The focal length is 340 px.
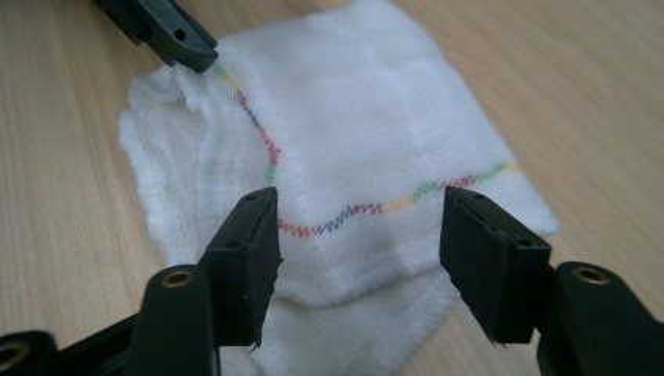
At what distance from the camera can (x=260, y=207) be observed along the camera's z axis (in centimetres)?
8.3

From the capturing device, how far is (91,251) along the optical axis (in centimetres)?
13.2

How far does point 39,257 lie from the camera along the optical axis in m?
0.13

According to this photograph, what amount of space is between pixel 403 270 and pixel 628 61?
0.21m

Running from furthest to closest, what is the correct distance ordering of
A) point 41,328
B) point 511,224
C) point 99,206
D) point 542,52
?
point 542,52, point 99,206, point 41,328, point 511,224

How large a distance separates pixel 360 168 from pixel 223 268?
8.0 cm

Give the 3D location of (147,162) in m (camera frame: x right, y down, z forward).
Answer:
(-0.078, -0.011, 0.144)

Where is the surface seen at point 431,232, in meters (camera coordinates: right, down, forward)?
(0.035, 0.016, 0.120)

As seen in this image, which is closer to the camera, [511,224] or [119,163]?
[511,224]

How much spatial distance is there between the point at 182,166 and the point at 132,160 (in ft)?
0.09

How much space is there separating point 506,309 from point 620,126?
0.18 m

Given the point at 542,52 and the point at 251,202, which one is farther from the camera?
the point at 542,52

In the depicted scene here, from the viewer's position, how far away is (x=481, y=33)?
0.692ft

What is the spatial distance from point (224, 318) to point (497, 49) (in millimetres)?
214

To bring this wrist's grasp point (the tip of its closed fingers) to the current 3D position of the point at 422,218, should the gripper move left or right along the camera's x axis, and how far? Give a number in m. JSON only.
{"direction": "right", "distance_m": 0.023}

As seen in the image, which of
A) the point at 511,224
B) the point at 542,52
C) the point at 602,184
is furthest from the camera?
the point at 542,52

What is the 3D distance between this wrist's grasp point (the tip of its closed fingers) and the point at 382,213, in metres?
0.02

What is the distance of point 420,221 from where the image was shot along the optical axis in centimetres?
12.1

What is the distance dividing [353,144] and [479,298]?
0.08m

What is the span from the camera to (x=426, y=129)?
142 mm

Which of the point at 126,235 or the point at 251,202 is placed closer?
the point at 251,202

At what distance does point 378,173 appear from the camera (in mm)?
134

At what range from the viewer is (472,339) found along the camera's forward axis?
0.423 feet

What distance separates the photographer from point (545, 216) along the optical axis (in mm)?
124

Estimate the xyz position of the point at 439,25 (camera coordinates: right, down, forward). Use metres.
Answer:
(0.067, -0.101, 0.210)

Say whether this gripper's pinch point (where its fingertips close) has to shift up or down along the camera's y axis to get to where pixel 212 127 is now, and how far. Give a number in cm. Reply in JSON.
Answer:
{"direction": "up", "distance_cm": 2.8}

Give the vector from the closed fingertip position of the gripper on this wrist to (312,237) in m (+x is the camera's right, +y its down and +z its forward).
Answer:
(-0.015, 0.011, 0.007)
